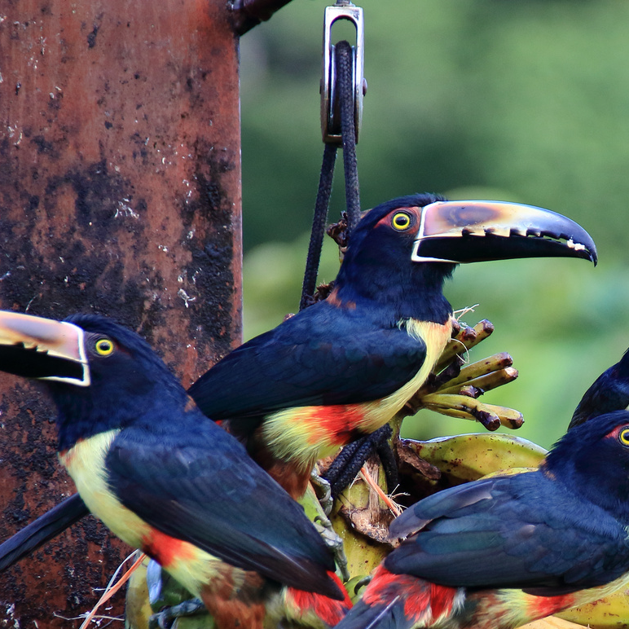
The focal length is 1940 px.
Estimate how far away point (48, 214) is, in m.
1.183
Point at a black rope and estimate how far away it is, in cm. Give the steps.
Pixel: (329, 172)
Opposite edges: (308, 306), (353, 48)
Apparent size = √((353 − 308)² + (306 − 48)²) = 262 px
True size ≈ 15.1 cm
Depth = focal length × true size ÷ apparent size = 1940 × 15.1 ÷ 262 = 111.8 cm
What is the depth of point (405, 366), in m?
1.071
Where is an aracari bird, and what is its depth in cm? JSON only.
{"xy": [340, 349], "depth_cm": 106.5}
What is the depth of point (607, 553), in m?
1.061
